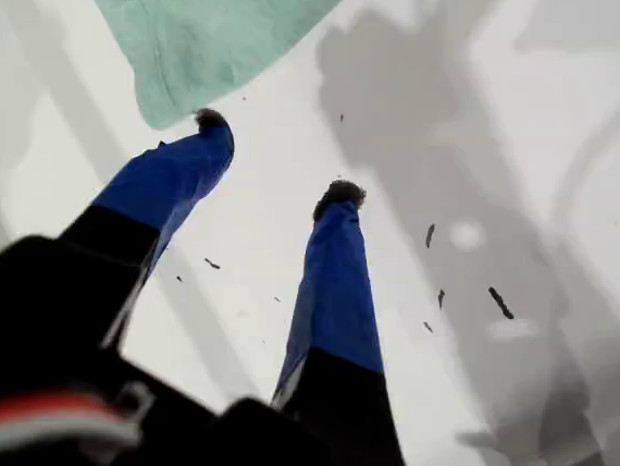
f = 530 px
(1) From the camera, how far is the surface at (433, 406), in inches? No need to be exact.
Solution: approximately 11 inches
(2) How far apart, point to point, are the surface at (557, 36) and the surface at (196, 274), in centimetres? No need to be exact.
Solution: approximately 23 centimetres
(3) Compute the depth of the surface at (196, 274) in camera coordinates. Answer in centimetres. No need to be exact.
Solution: approximately 33 centimetres
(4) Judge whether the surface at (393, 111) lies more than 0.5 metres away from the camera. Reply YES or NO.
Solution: NO
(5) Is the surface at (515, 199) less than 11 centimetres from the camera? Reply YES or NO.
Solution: NO
